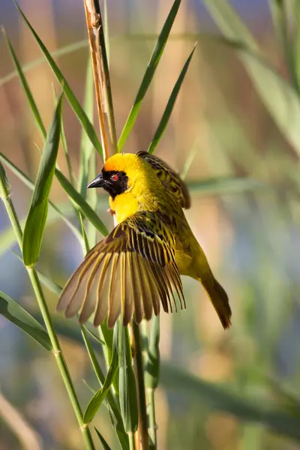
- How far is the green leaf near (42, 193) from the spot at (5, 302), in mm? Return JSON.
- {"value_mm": 63}
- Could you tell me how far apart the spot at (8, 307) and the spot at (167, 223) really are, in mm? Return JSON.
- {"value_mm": 147}
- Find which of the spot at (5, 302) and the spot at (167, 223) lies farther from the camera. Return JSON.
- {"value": "spot at (167, 223)"}
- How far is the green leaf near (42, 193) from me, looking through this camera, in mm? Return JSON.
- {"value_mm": 479}
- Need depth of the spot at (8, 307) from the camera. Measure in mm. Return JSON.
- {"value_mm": 497}
